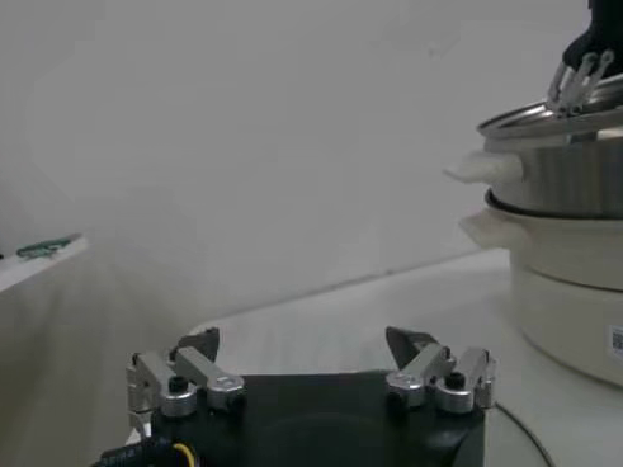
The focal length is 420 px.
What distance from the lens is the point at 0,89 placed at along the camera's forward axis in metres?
0.646

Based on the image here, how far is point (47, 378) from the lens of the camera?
0.772 meters

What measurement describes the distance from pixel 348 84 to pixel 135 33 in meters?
0.340

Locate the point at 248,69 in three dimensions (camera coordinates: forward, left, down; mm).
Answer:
(639, 99, -253)

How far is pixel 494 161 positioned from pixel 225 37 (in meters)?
0.458

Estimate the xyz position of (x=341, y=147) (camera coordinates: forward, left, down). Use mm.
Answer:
(666, -46, -135)

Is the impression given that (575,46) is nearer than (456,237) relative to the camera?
Yes

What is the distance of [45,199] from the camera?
689mm

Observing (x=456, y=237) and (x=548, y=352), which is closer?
(x=548, y=352)

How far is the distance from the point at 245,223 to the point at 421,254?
0.978 feet

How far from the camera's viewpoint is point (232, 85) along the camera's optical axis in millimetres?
645

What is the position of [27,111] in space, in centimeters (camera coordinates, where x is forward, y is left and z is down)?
(65.4, 47.1, -20.3)

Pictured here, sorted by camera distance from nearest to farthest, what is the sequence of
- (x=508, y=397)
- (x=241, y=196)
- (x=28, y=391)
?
(x=508, y=397) < (x=241, y=196) < (x=28, y=391)

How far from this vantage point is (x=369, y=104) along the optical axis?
650mm

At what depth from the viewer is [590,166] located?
0.301 metres

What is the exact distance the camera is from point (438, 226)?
2.281 feet

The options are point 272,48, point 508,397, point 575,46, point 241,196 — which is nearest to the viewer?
point 508,397

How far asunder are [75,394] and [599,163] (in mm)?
894

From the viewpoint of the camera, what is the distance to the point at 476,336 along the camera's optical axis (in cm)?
46.8

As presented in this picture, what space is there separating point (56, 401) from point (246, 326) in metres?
0.464

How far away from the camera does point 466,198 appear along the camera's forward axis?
2.244 feet

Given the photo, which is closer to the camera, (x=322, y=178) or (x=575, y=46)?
(x=575, y=46)

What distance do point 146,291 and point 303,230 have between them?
30.4cm
